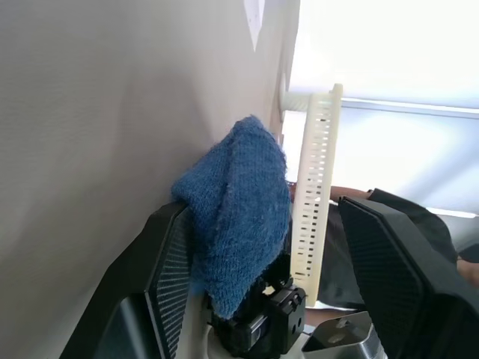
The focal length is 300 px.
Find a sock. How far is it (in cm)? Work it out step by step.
Location: (235, 218)
Edge pixels: (190, 168), (276, 256)
Apparent span = sqrt((276 - 190)^2 + (256 - 168)^2) = 123 px
Physical span ≈ 4.4 cm
Distance = focal length * physical span / apparent span = 300 * 4.4 / 123 = 10.7 cm
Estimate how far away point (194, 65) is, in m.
0.115
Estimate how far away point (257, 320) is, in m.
0.183
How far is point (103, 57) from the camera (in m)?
0.068
